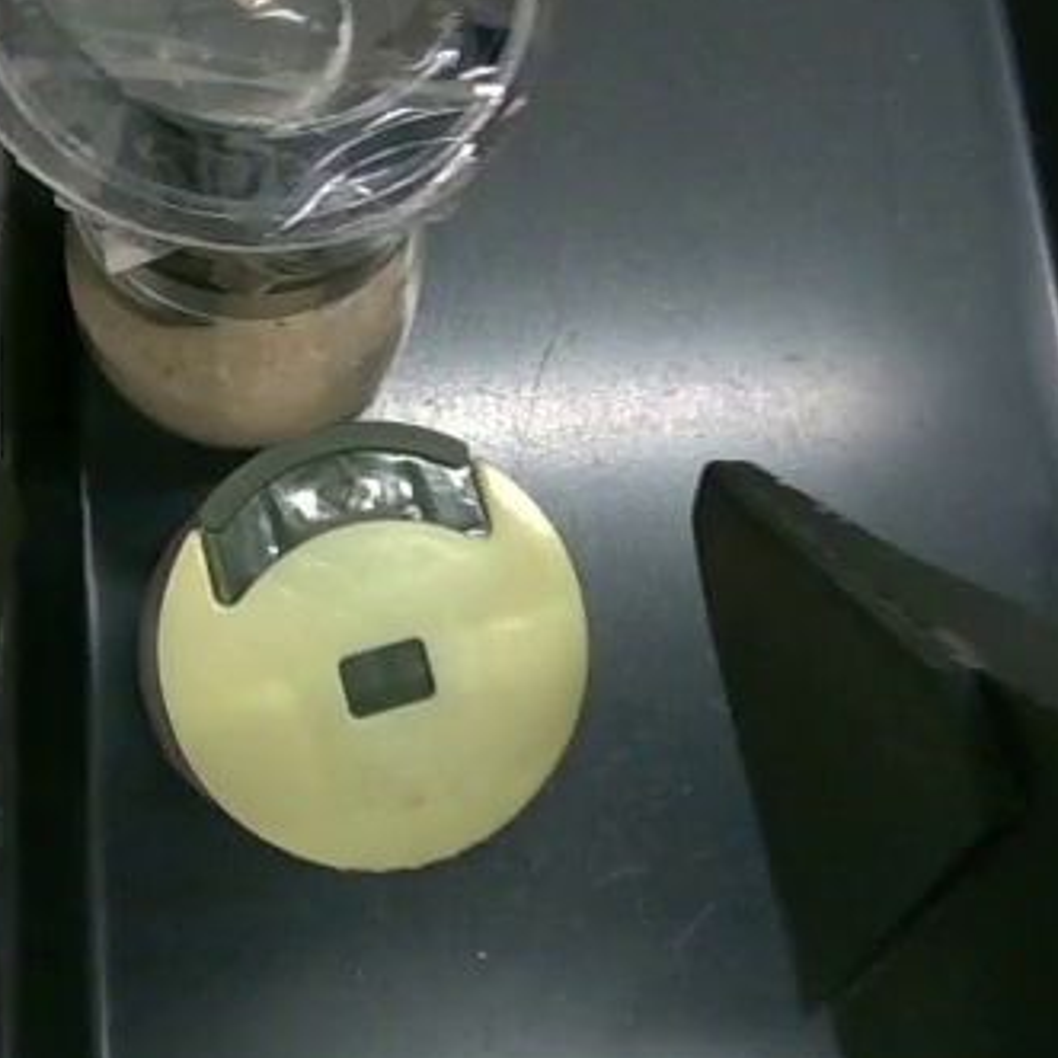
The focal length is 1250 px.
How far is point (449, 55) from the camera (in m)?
0.12
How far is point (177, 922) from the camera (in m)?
0.22
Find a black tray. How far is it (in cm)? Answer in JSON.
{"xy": [800, 209], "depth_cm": 27.0}
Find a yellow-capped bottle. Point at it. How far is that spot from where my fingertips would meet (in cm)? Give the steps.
Where the fingertips would meet: pixel (349, 492), depth ≈ 14.9 cm
Yellow-capped bottle: pixel (365, 685), depth ≈ 13.2 cm
Forward = object depth - fingertip depth = 13.2 - 14.9 = -1.7 cm
Right of the fingertips ≈ 0.2 cm
Down from the fingertips ≈ 1.9 cm
Total distance = √(forward² + right² + down²) = √((-1.7)² + 0.2² + 1.9²) = 2.6 cm
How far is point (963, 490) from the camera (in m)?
0.26
